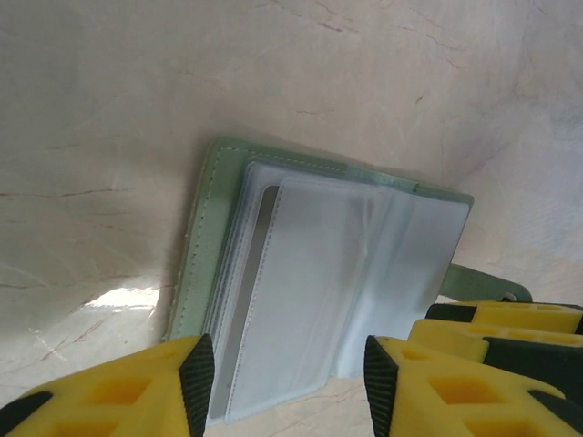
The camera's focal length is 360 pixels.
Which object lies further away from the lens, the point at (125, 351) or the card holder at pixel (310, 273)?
the card holder at pixel (310, 273)
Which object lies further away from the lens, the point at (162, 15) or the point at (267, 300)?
the point at (267, 300)
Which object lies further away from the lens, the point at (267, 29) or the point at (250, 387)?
the point at (250, 387)
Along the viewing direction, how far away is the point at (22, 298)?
~8.9 cm
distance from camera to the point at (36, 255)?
~8.8 cm
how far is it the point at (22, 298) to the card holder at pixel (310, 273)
~8.7 cm
